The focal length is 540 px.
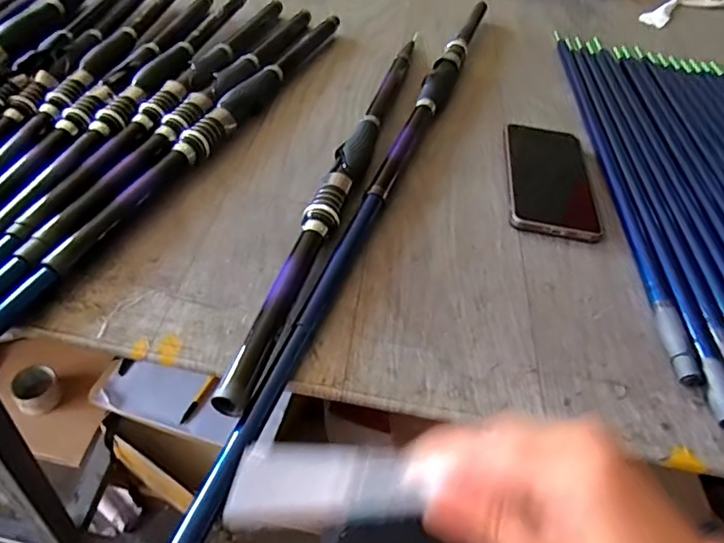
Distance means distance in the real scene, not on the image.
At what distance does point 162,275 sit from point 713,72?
2.562ft

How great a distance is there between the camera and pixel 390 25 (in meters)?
0.77

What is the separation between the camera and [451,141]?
561 millimetres

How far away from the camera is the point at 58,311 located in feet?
1.13

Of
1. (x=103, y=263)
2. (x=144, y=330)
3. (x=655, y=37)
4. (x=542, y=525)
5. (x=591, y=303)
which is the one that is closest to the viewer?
(x=542, y=525)

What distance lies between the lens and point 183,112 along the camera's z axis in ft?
1.62

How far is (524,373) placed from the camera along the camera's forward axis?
14.34 inches

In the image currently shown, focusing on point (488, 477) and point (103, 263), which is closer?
point (488, 477)

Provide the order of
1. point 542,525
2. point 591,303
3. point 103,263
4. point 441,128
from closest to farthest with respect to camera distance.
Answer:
point 542,525 → point 103,263 → point 591,303 → point 441,128

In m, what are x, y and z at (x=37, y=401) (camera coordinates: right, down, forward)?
(-0.604, 0.242, 0.969)

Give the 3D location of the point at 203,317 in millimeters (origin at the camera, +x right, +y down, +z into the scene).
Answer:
(-108, 31, 362)

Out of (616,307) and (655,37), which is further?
(655,37)

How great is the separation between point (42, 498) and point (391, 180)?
2.069 feet

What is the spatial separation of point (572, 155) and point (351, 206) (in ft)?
0.80

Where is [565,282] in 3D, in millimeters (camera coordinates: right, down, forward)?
(156, 8, 435)

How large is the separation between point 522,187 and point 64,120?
41.8cm

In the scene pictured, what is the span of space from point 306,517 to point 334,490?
0.57 inches

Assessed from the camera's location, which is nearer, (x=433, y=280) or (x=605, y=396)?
(x=605, y=396)

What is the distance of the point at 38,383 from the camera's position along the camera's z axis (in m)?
0.98

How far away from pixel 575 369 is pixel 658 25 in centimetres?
77.5

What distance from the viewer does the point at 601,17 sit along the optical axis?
2.975 ft

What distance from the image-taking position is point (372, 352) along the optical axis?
1.180ft

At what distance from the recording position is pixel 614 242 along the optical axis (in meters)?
0.47
